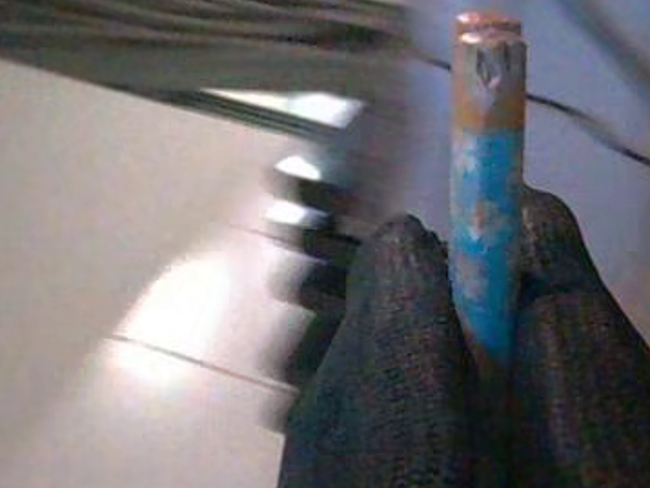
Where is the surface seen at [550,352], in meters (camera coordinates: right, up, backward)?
(0.020, -0.010, -0.065)

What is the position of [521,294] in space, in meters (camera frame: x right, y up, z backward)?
(0.020, -0.005, -0.074)

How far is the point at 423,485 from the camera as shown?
0.06 m

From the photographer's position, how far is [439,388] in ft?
0.21

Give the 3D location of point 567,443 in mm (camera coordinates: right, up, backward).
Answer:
(20, -16, -59)

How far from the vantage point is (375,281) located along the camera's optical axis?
7.7 centimetres

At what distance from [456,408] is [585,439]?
0.01 metres

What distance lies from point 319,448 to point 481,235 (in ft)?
0.08

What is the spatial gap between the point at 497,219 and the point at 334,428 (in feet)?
0.08

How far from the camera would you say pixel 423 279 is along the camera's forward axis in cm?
7.5

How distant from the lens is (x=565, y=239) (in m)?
0.08

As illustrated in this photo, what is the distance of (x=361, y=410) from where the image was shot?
6.3cm

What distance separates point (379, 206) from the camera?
0.52 meters

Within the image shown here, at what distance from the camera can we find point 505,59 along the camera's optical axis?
2.64 inches

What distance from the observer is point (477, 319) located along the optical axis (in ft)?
0.24
